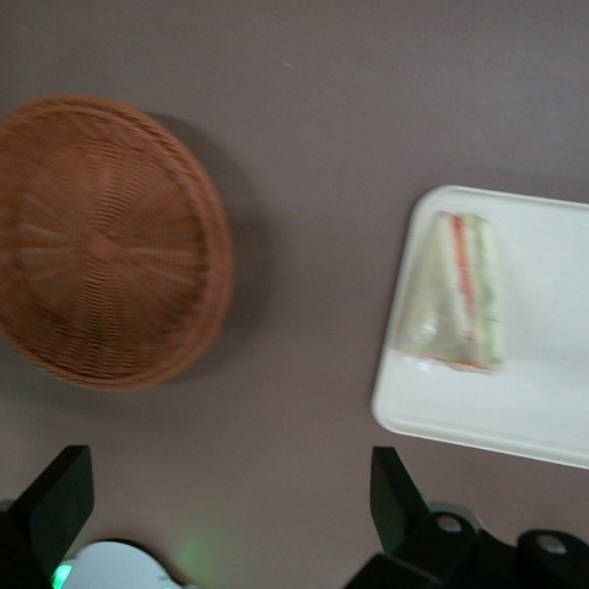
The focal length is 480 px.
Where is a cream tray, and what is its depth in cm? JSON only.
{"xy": [574, 369], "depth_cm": 47.0}
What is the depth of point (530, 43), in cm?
39.6
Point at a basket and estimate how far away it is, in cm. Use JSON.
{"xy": [93, 239], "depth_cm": 50.4}
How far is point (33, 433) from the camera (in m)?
0.62
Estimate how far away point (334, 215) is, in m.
0.47
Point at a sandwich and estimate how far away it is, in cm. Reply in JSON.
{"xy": [463, 296], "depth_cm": 45.9}
